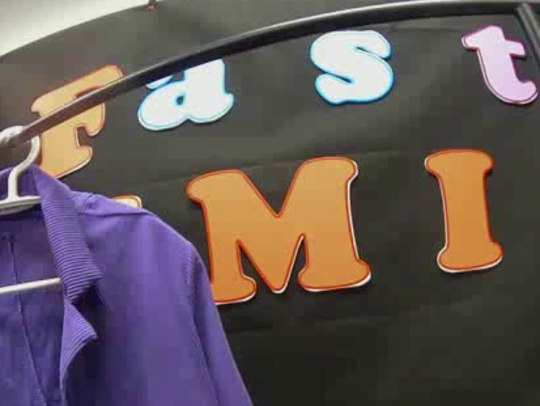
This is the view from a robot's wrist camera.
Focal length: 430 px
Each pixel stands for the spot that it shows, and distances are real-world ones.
- point (x=190, y=185) → point (x=335, y=368) length: 60.4 centimetres.
- nearer to lens (point (x=68, y=274) / point (x=320, y=219)): Point (x=68, y=274).
- point (x=341, y=373) z-depth: 89.6 centimetres.
- point (x=392, y=202) distance from viewpoint: 95.0 centimetres.
